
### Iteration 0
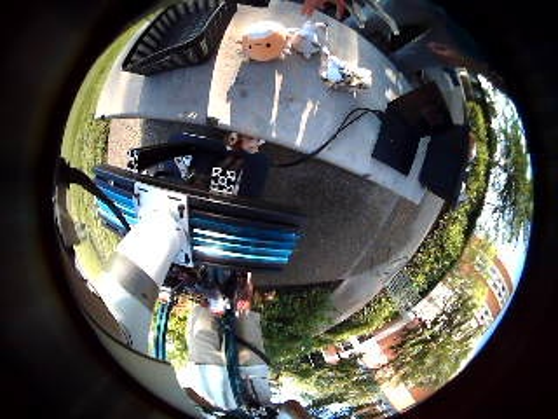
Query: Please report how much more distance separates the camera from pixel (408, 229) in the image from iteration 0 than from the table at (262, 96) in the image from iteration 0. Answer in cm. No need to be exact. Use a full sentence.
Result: The range offset of pixel (408, 229) in the image from iteration 0 beyond the table at (262, 96) in the image from iteration 0 is 152 centimetres.
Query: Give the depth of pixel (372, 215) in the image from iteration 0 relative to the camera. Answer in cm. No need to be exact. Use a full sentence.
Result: The depth at pixel (372, 215) in the image from iteration 0 is 137 centimetres.

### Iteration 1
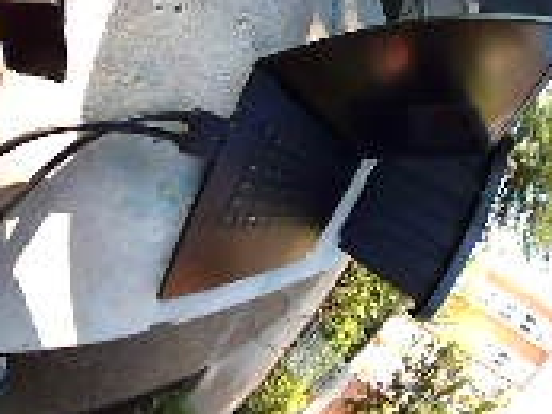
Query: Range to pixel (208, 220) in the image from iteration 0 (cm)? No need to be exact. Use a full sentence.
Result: The distance from the camera to pixel (208, 220) in the image from iteration 0 is 21 centimetres.
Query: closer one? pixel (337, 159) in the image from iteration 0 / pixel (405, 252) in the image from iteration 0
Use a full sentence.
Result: Comparing pixel (337, 159) in the image from iteration 0 with pixel (405, 252) in the image from iteration 0, the nearer to the camera is pixel (337, 159) in the image from iteration 0.
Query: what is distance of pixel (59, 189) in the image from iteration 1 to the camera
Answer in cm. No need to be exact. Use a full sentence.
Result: Relative to the camera, pixel (59, 189) in the image from iteration 1 sits at a depth of 11 centimetres.
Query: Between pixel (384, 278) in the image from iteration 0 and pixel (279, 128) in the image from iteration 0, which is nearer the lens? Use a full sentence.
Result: Between pixel (279, 128) in the image from iteration 0 and pixel (384, 278) in the image from iteration 0, the one that comes first in depth is pixel (279, 128) in the image from iteration 0.
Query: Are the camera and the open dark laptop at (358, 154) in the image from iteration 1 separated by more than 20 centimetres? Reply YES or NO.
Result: YES
